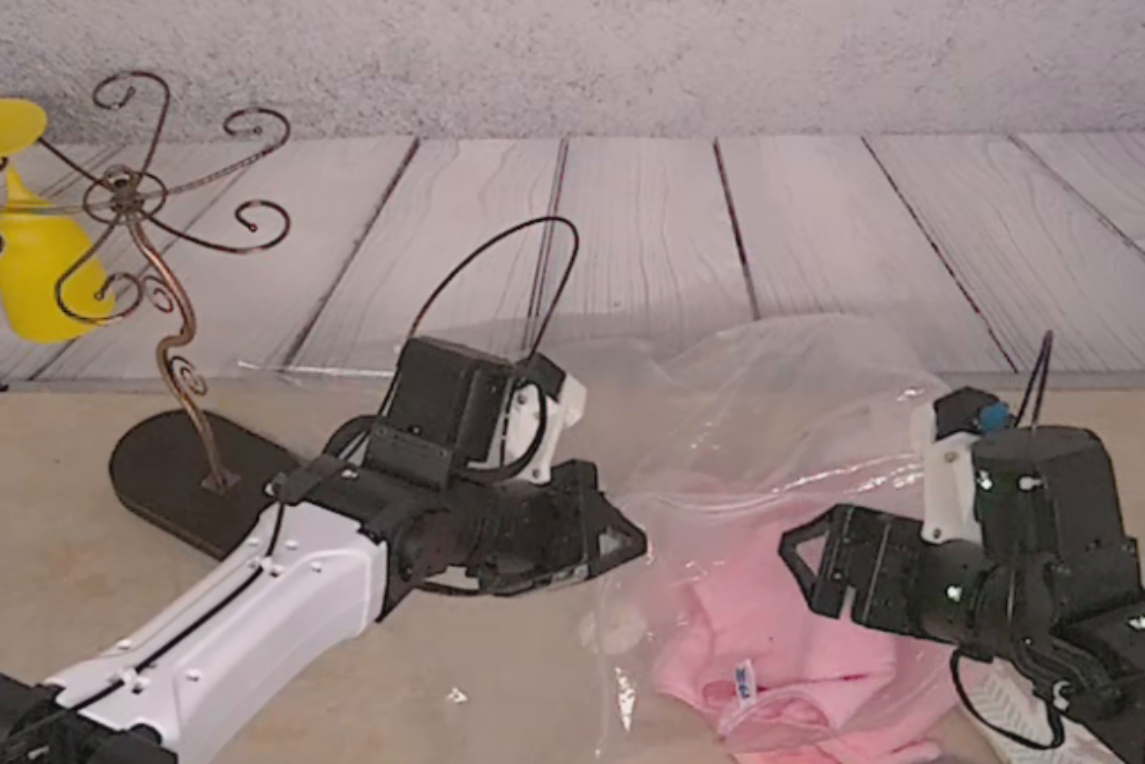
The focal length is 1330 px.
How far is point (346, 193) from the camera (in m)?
1.125
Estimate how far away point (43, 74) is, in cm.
103.2
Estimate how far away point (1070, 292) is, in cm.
120.2
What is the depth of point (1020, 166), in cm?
110.4
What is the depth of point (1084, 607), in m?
0.645
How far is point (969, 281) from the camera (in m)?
1.197
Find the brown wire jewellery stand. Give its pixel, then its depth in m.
(129, 194), 0.920 m
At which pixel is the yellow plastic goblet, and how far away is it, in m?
(44, 260), 0.981 m
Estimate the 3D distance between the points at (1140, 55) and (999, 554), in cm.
56.3
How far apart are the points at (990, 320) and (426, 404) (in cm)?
70.7
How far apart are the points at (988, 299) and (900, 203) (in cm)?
14.8
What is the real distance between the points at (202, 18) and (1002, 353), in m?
0.771
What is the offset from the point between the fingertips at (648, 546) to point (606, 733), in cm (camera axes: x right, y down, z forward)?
-3.0, 11.4, -4.9
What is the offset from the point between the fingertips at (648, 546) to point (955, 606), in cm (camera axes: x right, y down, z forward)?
15.3, 2.5, -15.8
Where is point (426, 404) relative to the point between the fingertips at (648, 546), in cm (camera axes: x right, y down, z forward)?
-13.2, -8.3, -16.0
